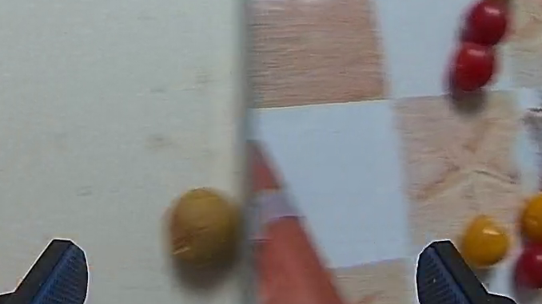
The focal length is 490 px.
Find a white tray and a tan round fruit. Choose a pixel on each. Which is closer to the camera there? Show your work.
White tray: at (21, 67), depth: about 18.8 cm
Tan round fruit: at (204, 222), depth: about 16.0 cm
Comparison: 16.0 < 18.8
Closer to the camera: tan round fruit
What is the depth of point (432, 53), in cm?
20.4
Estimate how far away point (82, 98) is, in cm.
18.7
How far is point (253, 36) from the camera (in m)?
0.202
